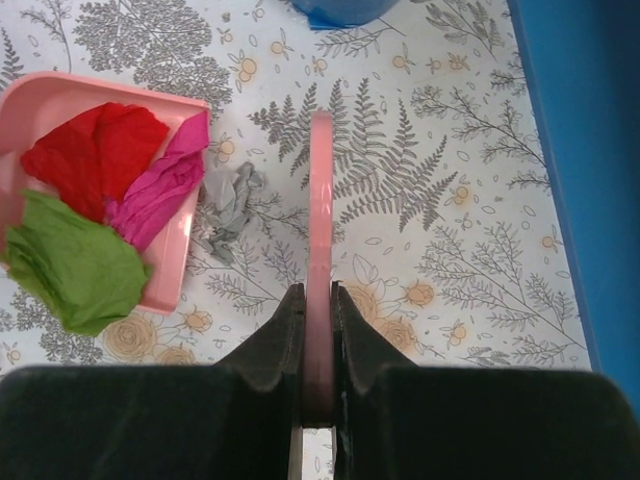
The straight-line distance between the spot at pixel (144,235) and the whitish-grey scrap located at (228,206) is 6.2 centimetres.
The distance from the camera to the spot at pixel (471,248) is 31.2 centimetres.
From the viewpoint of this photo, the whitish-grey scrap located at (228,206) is 30.6 centimetres away.
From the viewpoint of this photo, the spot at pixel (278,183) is 30.5 centimetres away.
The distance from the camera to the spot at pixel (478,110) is 30.0 centimetres.
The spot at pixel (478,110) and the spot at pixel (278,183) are 15.7 centimetres apart.
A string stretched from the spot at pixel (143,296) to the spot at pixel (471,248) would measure 24.9 centimetres.
